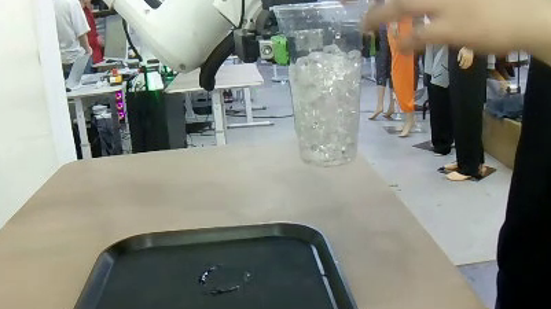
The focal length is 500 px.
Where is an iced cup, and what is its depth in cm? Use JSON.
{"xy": [322, 30], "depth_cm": 40.8}
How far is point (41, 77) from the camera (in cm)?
187.9
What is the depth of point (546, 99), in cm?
42.9
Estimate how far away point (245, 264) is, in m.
0.513
